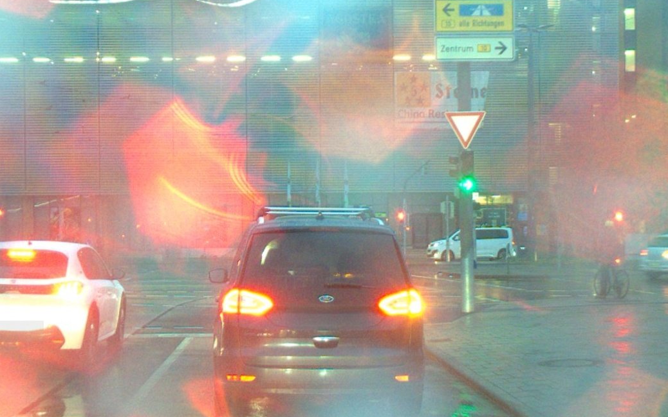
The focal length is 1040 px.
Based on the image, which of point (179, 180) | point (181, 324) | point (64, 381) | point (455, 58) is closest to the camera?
point (181, 324)

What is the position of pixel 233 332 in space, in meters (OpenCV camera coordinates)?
(-0.80, 0.94, 8.21)

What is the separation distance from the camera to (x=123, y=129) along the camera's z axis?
249ft

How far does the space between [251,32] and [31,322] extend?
6567 centimetres

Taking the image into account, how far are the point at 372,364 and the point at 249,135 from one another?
6830 centimetres

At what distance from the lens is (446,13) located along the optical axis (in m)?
21.4

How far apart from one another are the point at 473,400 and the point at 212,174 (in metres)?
68.5

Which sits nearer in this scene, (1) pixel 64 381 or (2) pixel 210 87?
(1) pixel 64 381

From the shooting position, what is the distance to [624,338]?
1472 cm

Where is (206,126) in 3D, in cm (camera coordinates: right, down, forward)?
(-934, -567, 7591)

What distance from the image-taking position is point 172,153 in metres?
75.8

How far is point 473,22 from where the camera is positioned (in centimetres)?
2142

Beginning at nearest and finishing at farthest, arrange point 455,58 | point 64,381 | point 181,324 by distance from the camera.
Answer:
point 181,324
point 64,381
point 455,58

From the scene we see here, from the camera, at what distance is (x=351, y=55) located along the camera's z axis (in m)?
21.5

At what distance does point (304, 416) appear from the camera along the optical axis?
8.16 meters

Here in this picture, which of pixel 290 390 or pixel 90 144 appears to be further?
pixel 90 144

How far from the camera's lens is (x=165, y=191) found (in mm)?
75704

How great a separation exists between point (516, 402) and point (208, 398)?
324 cm

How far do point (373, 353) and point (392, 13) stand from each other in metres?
14.1

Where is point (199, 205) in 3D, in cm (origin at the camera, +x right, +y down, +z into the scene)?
(-996, -23, 7658)

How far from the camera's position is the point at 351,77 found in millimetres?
21633

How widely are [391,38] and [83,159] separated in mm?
57484

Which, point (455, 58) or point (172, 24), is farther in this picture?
point (172, 24)
